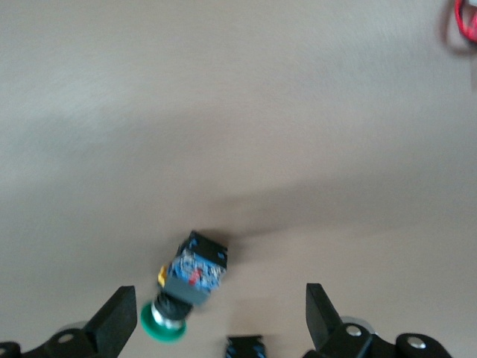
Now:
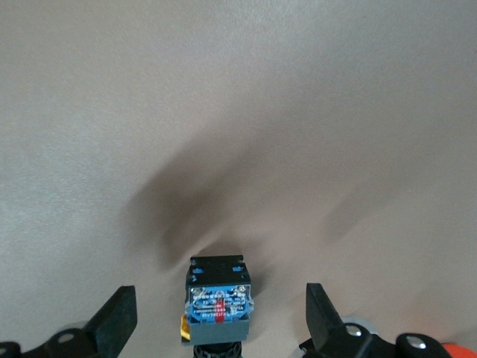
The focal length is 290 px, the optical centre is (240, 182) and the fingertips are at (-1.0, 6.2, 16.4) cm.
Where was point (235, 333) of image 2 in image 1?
[196, 297]
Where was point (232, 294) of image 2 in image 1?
[210, 270]
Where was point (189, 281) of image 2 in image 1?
[186, 244]
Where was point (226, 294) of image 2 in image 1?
[205, 268]
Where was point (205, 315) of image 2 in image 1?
[184, 274]
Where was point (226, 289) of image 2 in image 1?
[208, 264]
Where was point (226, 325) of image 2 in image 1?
[194, 290]
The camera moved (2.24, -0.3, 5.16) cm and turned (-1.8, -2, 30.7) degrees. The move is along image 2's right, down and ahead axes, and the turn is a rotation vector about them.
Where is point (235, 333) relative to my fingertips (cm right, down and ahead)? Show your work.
In image 1: (196, 297)
Lens distortion: small
Without the rotation = (196, 297) rotated by (1.8, 2, -30.7) degrees = (268, 290)
Disparity in y = 290 − 333 = -43 px
Pixels from centre = 290 − 182 = 108 px
Depth = (focal length × move down − pixels from centre × move ahead) ÷ disparity = (290 × (-0.3) − 108 × 5.16) ÷ (-43) = (-87 − 557.28) ÷ (-43) = -644.28 ÷ (-43) = 15.0 cm
Right of the camera = (x − centre x) × depth ÷ focal length = (235 − 240) × 15.0 ÷ 290 = -0.3 cm
Down from the camera = (y − centre y) × depth ÷ focal length = (333 − 182) × 15.0 ÷ 290 = 7.8 cm
Offset = (right, down, depth) − fingertips = (-0.3, 7.8, 15.0) − (-1.0, 6.2, 16.4) = (0.7, 1.6, -1.4) cm
Between the fingers? maybe
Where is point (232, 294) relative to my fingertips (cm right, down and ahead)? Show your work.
In image 1: (210, 270)
Lens distortion: small
Without the rotation = (210, 270) rotated by (1.8, 2, -30.7) degrees = (266, 261)
Disparity in x = 266 − 232 = 34 px
Pixels from centre = 266 − 240 = 26 px
Depth = (focal length × move right − pixels from centre × move ahead) ÷ disparity = (290 × 2.24 − 26 × 5.16) ÷ 34 = (649.6 − 134.16) ÷ 34 = 515.44 ÷ 34 = 15.2 cm
Right of the camera = (x − centre x) × depth ÷ focal length = (232 − 240) × 15.2 ÷ 290 = -0.4 cm
Down from the camera = (y − centre y) × depth ÷ focal length = (294 − 182) × 15.2 ÷ 290 = 5.9 cm
Offset = (right, down, depth) − fingertips = (-0.4, 5.9, 15.2) − (-1.0, 6.2, 16.4) = (0.6, -0.3, -1.2) cm
Between the fingers? yes
